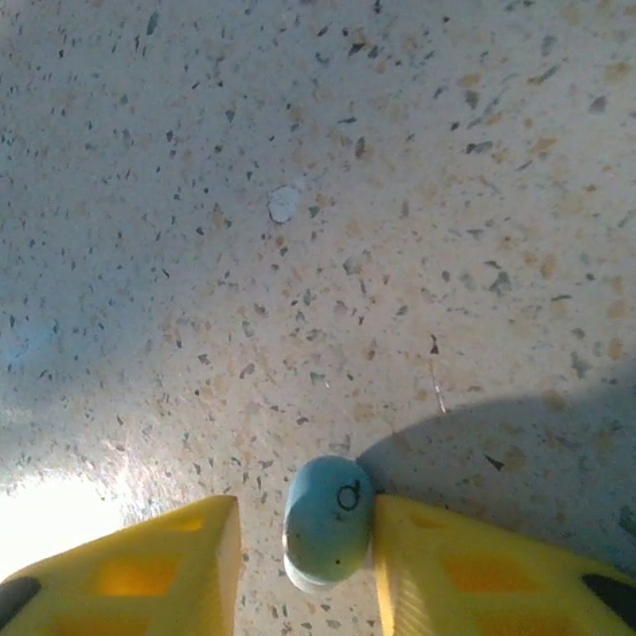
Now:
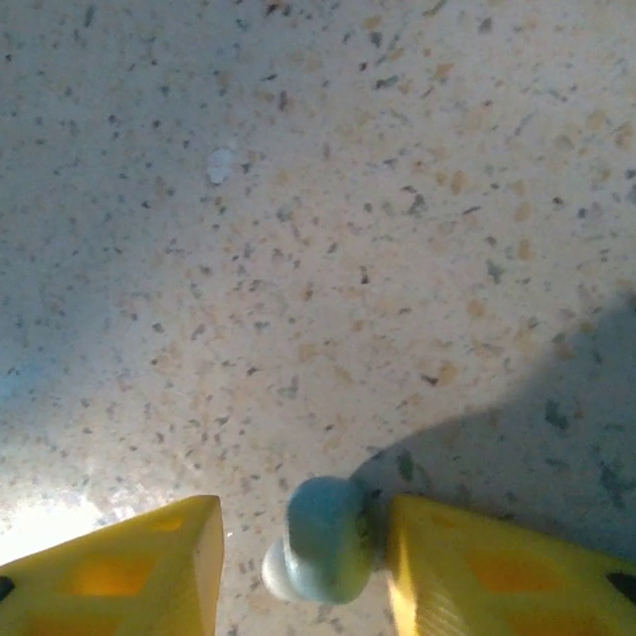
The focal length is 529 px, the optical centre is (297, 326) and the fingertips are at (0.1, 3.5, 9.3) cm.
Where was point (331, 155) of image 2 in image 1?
[409, 213]
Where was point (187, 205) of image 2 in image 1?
[245, 238]
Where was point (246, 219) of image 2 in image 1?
[309, 265]
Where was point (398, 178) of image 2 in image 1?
[482, 250]
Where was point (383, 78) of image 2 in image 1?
[476, 142]
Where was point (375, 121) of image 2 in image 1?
[462, 186]
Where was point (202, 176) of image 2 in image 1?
[264, 212]
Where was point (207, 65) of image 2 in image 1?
[280, 95]
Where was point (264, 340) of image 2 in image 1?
[314, 392]
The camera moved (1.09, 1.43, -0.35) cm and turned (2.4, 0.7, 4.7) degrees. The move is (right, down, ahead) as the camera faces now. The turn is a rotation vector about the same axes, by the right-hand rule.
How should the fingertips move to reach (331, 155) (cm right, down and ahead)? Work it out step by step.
In image 1: (409, 213)
Lens distortion: small
With the camera's turn undone = (409, 213) rotated by (-2.4, -0.7, -4.7) degrees = (393, 228)
Shift in y = 228 - 155 = 73 px
Pixels from centre = 228 - 326 = -98 px
Depth = (focal length * move down - pixels from centre * move ahead) / shift = (529 * 1.43 - (-98) * (-0.35)) / 73 = (756.47 - 34.3) / 73 = 722.17 / 73 = 9.9 cm
Right of the camera = (x - centre x) * depth / focal length = (331 - 297) * 9.9 / 529 = 0.6 cm
Down from the camera = (y - centre y) * depth / focal length = (155 - 326) * 9.9 / 529 = -3.2 cm
Offset = (right, down, depth) - fingertips = (0.6, -3.2, 9.9) - (0.1, 3.5, 9.3) = (0.5, -6.7, 0.6) cm
Would the fingertips close on that exact spot? no
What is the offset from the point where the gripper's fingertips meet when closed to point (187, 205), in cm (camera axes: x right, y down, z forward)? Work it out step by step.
In image 1: (245, 238)
Lens distortion: small
With the camera's turn undone = (245, 238) rotated by (-2.4, -0.7, -4.7) degrees = (233, 265)
Shift in y = 265 - 205 = 60 px
Pixels from centre = 265 - 326 = -61 px
Depth = (focal length * move down - pixels from centre * move ahead) / shift = (529 * 1.43 - (-61) * (-0.35)) / 60 = (756.47 - 21.35) / 60 = 735.12 / 60 = 12.3 cm
Right of the camera = (x - centre x) * depth / focal length = (187 - 297) * 12.3 / 529 = -2.6 cm
Down from the camera = (y - centre y) * depth / focal length = (205 - 326) * 12.3 / 529 = -2.8 cm
Offset = (right, down, depth) - fingertips = (-2.6, -2.8, 12.3) - (0.1, 3.5, 9.3) = (-2.7, -6.3, 3.0) cm
Would the fingertips close on that exact spot? no
